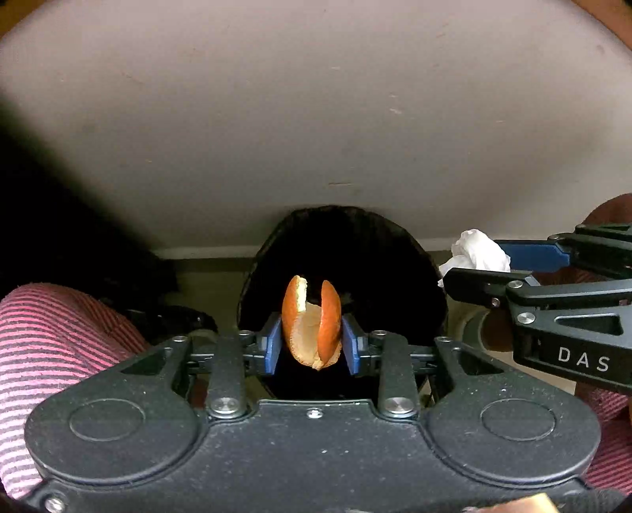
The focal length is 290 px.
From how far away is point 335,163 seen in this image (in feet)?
1.08

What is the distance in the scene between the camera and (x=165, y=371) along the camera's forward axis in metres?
0.07

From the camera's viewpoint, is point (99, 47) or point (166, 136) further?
point (166, 136)

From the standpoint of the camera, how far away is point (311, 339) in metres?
0.13

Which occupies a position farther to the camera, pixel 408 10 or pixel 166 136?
pixel 166 136

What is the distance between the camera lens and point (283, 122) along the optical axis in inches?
10.32

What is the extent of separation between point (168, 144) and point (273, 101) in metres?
0.12

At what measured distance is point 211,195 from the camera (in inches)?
14.89

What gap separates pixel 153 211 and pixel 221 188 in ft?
0.45

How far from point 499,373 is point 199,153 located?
320mm

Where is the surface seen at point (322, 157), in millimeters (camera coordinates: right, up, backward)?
(10, 103, -318)

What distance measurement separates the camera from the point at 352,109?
9.79 inches

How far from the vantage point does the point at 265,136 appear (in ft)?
0.92

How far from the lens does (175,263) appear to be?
578mm

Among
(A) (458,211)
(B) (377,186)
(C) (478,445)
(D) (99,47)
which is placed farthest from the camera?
(A) (458,211)

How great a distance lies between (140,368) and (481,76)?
300 millimetres

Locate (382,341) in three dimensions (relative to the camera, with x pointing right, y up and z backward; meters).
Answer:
(0.025, -0.033, -0.100)

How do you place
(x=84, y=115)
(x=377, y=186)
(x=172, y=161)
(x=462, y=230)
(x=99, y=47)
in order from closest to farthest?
(x=99, y=47) < (x=84, y=115) < (x=172, y=161) < (x=377, y=186) < (x=462, y=230)

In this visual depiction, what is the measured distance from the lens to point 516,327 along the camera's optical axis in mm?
89

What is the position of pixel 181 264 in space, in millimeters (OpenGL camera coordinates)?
(-278, -31, -580)

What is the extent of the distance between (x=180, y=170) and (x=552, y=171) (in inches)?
20.11

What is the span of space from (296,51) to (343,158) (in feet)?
0.49

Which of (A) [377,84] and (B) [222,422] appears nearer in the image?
(B) [222,422]
